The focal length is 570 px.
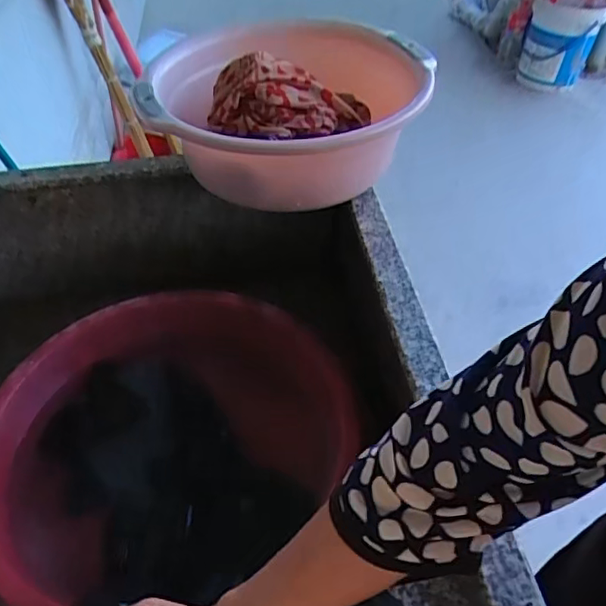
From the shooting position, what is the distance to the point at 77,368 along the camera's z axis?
643 mm

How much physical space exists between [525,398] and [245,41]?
55.7 centimetres

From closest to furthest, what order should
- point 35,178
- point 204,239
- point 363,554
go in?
point 363,554
point 35,178
point 204,239

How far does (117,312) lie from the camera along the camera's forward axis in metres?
0.661

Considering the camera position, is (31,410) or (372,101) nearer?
(31,410)

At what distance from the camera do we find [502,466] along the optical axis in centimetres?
29.0

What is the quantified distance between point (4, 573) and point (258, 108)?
1.671 ft

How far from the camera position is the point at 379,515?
0.322m

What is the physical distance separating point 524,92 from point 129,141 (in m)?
1.720

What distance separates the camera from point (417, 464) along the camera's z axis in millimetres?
314

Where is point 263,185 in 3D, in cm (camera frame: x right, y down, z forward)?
(-4.1, -12.1, 59.1)

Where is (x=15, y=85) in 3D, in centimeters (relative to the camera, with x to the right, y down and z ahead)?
(-61.5, -46.6, 121.5)

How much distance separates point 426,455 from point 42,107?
4.283ft

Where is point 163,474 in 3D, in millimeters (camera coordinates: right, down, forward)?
(-142, 175, 576)

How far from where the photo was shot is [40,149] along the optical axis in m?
1.378

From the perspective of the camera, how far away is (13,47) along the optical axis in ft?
3.728

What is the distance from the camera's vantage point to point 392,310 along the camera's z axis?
54.9 cm

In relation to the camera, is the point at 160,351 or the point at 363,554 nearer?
the point at 363,554

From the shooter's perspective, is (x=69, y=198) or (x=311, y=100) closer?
(x=311, y=100)

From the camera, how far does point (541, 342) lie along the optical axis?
0.271 m

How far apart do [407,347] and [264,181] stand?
0.222 metres

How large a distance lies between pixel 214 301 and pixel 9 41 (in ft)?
2.697

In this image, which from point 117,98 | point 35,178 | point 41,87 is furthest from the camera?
point 117,98
